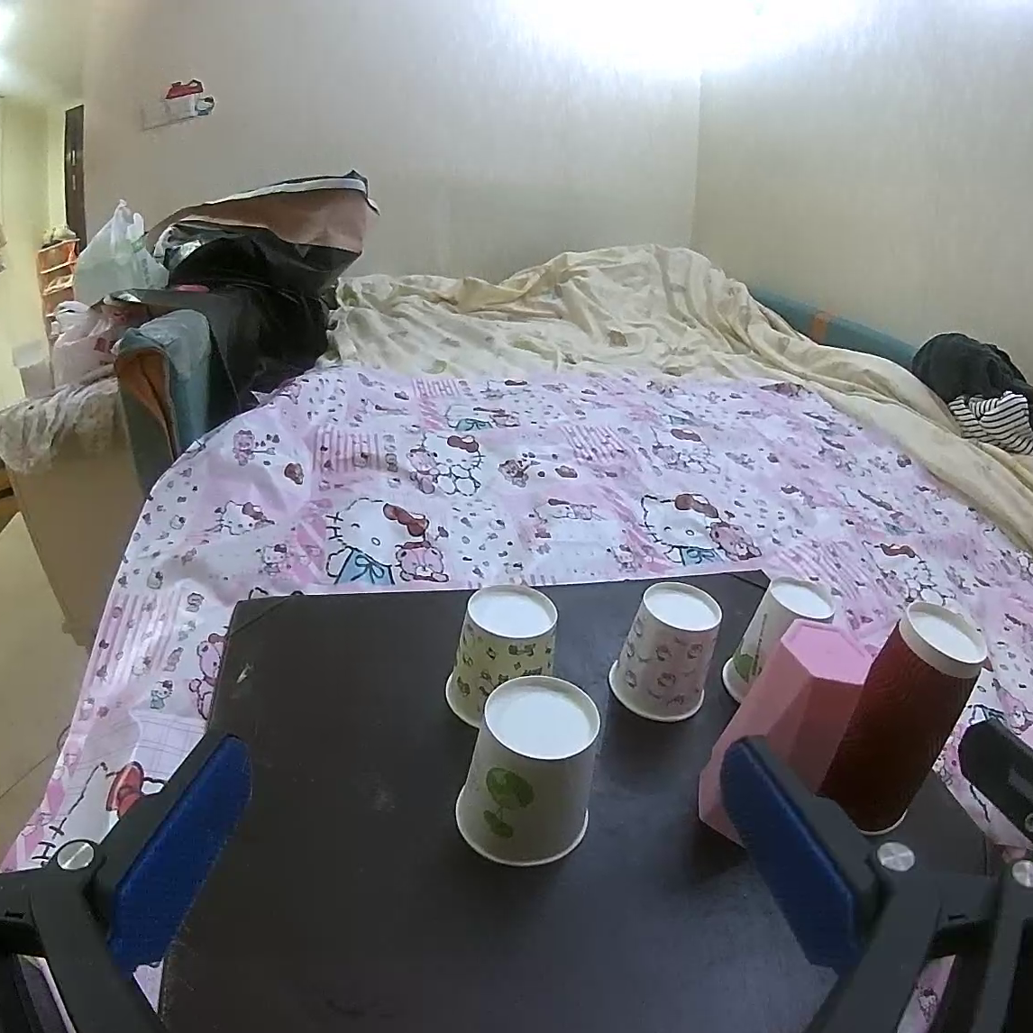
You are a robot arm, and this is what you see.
As far as I can tell, the pink cartoon bedspread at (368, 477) is 24.5 inches from the camera.
To grasp the paper cup at (523, 802), the gripper must open about 2.2 inches.
The camera's distance to the paper cup at (523, 802) comes out to 9.3 inches.
